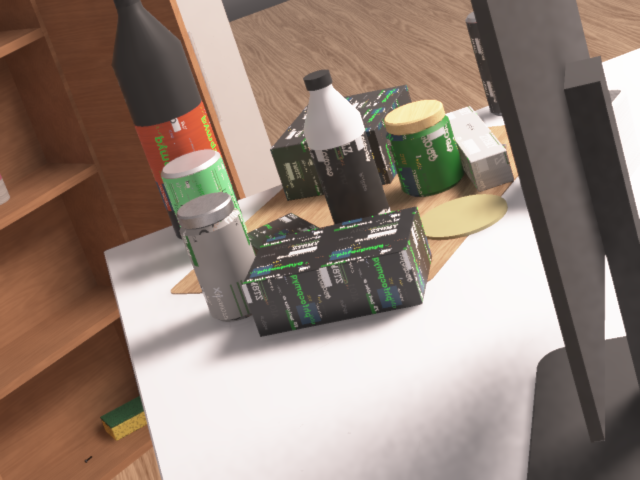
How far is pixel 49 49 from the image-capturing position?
2531 millimetres

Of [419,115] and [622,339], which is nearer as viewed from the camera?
[622,339]

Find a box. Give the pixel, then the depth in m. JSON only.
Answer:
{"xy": [480, 150], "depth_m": 1.589}

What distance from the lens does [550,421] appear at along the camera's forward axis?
3.562 feet

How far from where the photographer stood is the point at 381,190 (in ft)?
5.13

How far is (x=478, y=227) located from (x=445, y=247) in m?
0.04

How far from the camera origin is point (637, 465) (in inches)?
39.30

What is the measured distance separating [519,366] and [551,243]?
1.526 ft

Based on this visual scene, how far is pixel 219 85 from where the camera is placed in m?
3.58

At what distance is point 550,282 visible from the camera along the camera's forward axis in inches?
29.86

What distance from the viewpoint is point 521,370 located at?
119.1 cm

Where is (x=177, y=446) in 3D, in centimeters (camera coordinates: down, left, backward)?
(18.6, 12.9, -125.6)

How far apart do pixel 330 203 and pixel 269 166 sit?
2127mm

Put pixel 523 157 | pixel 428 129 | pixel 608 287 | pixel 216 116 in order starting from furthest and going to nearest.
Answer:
pixel 216 116, pixel 428 129, pixel 608 287, pixel 523 157

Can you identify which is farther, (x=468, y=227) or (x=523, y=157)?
(x=468, y=227)

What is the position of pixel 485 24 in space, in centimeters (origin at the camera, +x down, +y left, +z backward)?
(-10.9, -8.4, -70.3)

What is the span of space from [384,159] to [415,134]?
0.346ft

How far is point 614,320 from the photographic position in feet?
4.00
